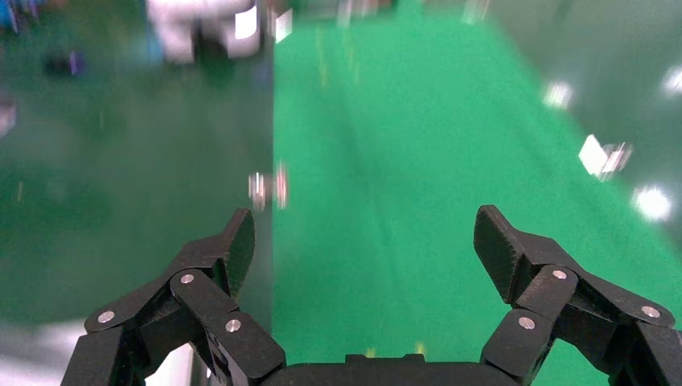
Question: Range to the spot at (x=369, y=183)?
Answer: The depth is 60.6 centimeters.

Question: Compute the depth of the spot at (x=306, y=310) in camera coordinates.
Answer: The spot at (x=306, y=310) sits about 48.2 centimeters away.

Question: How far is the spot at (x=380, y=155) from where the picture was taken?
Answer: Roughly 64.7 centimeters.

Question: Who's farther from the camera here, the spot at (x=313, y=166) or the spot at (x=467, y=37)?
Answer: That would be the spot at (x=467, y=37).

